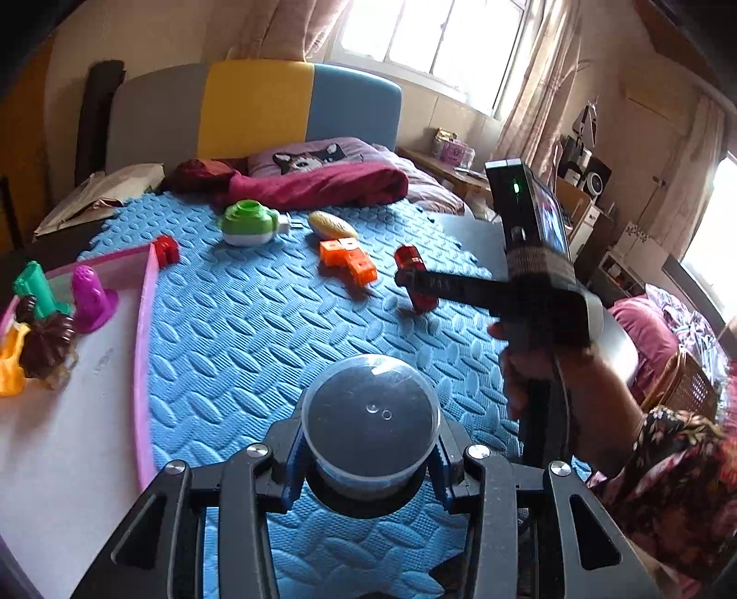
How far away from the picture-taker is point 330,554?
0.110m

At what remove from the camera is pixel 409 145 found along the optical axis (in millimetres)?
1290

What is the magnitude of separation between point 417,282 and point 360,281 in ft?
0.302

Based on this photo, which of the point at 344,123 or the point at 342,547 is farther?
the point at 344,123

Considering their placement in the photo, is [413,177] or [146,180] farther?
[413,177]

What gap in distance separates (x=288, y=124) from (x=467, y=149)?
3.385ft

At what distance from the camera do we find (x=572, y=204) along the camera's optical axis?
164.7 cm

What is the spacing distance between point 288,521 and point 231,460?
82 mm

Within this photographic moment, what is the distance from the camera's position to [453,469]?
0.071 m

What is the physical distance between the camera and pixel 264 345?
0.201 meters

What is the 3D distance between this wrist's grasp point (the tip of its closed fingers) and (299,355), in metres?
0.087

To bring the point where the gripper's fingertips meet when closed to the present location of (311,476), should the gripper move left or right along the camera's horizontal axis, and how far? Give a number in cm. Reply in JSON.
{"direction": "left", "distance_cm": 2.1}

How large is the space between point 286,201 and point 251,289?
190 mm

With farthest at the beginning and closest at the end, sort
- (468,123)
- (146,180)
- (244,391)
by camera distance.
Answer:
(468,123) → (146,180) → (244,391)

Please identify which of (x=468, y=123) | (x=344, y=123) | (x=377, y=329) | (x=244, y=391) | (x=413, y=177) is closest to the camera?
(x=244, y=391)

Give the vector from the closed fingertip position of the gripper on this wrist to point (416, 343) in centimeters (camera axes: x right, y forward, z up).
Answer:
(4.4, 11.1, 1.6)

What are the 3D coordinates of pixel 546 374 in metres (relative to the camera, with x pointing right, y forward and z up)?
(0.113, 0.148, -0.033)

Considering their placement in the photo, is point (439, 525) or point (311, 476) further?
point (439, 525)

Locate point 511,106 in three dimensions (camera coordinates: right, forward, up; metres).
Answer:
(0.931, 1.224, 1.371)

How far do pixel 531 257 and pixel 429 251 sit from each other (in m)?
0.258

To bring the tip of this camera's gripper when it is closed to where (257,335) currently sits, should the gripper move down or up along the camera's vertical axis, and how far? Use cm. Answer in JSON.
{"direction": "up", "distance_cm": 2.4}

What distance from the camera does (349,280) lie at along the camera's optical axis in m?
0.286

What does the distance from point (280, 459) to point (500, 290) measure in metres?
0.138

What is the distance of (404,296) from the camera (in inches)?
11.41

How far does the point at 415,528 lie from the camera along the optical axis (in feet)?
0.424

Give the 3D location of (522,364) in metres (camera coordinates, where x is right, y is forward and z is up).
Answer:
(0.101, 0.162, -0.028)

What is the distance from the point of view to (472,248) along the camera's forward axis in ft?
1.554
